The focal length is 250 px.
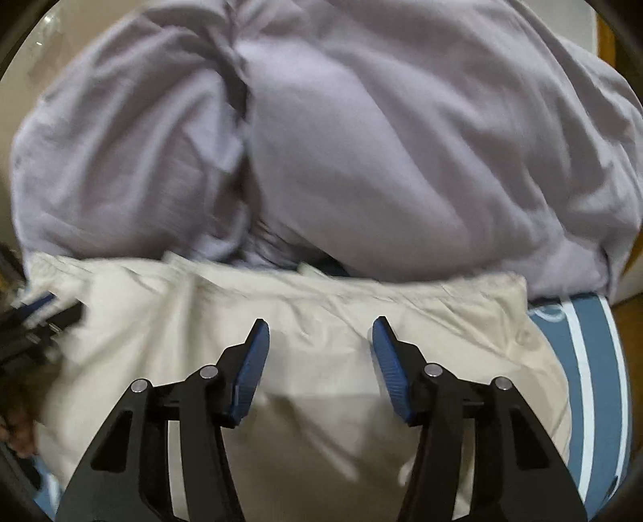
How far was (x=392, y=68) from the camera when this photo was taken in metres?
0.12

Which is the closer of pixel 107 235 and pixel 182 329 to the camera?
pixel 182 329

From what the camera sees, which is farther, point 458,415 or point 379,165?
point 379,165

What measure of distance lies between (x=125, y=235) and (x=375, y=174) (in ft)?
0.82

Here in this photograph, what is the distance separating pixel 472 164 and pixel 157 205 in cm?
26.6

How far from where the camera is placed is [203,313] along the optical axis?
0.457 ft

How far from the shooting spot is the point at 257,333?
0.10 metres

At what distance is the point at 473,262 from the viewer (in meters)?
0.17

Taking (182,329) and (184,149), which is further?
(184,149)

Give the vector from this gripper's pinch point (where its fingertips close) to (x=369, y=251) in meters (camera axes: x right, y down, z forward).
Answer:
(0.037, -0.045, 0.060)

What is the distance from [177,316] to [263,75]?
17.0 cm

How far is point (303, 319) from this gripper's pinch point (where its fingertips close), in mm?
14

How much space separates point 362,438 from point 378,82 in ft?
0.64

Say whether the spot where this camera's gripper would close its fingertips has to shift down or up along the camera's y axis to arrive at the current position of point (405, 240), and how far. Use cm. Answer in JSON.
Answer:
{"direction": "up", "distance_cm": 5.2}

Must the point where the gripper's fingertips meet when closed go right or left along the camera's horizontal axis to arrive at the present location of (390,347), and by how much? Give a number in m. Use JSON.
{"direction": "right", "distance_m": 0.027}

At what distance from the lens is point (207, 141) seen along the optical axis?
18.6 cm

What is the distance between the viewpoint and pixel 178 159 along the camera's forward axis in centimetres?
18.9

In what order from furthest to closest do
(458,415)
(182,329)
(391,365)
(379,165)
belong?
(379,165), (182,329), (391,365), (458,415)

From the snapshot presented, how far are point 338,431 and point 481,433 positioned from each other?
59mm

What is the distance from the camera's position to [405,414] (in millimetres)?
66

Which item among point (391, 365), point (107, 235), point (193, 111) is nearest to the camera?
point (391, 365)

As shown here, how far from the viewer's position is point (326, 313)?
0.14 metres

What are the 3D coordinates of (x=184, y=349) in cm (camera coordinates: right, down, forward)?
(-7.4, 4.8, 11.5)

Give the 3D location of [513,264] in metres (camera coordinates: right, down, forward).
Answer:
(0.172, 0.003, 0.171)

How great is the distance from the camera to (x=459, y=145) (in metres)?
0.12

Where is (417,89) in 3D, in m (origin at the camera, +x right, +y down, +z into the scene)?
(0.060, -0.107, 0.117)

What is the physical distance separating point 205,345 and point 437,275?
18.1 centimetres
